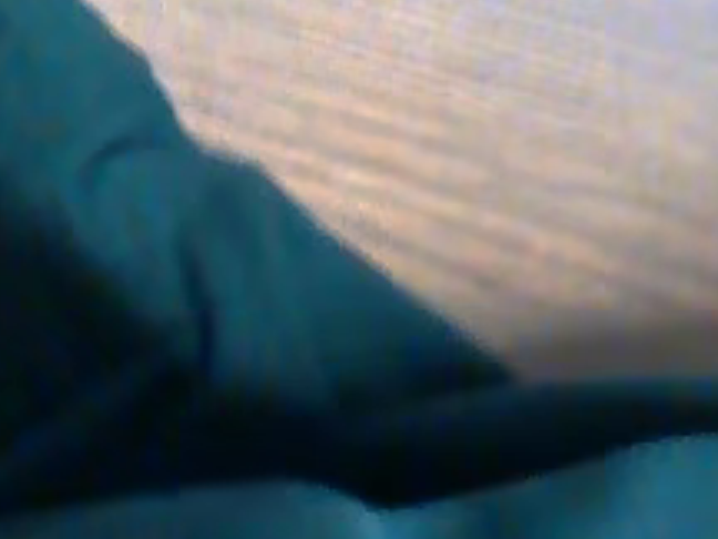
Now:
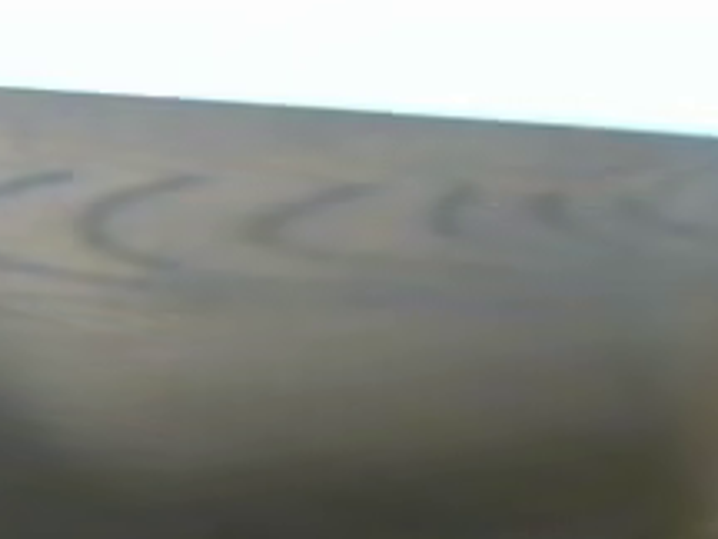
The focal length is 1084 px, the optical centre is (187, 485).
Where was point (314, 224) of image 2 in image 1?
out of view
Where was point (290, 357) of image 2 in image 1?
out of view
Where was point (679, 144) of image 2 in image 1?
out of view
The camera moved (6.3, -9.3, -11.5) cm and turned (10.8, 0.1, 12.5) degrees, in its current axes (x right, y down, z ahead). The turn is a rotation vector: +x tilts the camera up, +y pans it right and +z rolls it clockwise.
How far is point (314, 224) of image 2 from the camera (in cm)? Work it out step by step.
Same point in image 1: out of view, so can't triangulate
Depth by eye: about 66.9 cm
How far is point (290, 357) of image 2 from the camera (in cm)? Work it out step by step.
Same point in image 1: out of view, so can't triangulate
Depth by eye: about 61.6 cm
